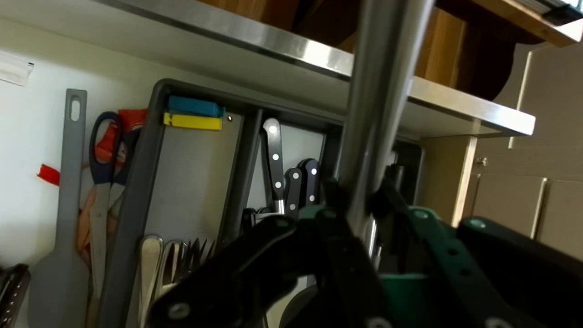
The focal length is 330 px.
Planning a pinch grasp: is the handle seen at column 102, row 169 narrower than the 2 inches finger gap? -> yes
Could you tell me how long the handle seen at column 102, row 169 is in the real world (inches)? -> 3.2 inches
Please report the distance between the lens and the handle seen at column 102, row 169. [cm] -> 37.2 centimeters
